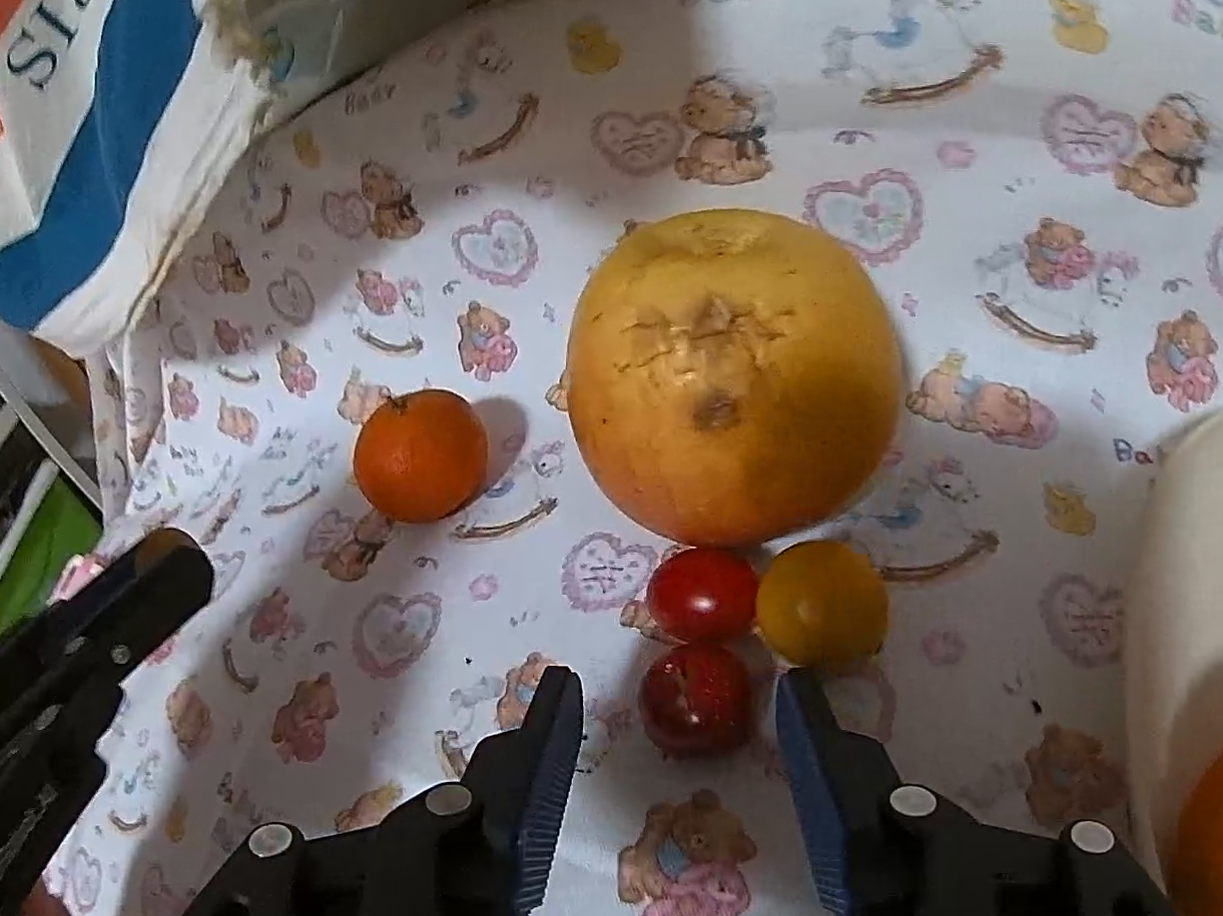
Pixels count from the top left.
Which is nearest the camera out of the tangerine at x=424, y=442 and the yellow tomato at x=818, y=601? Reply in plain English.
Of the yellow tomato at x=818, y=601 and the tangerine at x=424, y=442, the one nearer the lens is the yellow tomato.

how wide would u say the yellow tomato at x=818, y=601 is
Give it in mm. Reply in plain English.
The yellow tomato at x=818, y=601 is approximately 29 mm in width.

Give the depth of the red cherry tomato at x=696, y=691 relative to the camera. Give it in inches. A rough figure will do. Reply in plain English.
The distance from the camera to the red cherry tomato at x=696, y=691 is 5 in.

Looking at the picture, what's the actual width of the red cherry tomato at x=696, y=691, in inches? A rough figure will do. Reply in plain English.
The true width of the red cherry tomato at x=696, y=691 is 1 in.

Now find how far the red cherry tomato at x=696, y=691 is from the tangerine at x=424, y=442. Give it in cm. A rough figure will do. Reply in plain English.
In the real scene, the tangerine at x=424, y=442 and the red cherry tomato at x=696, y=691 are separated by 12 cm, point to point.

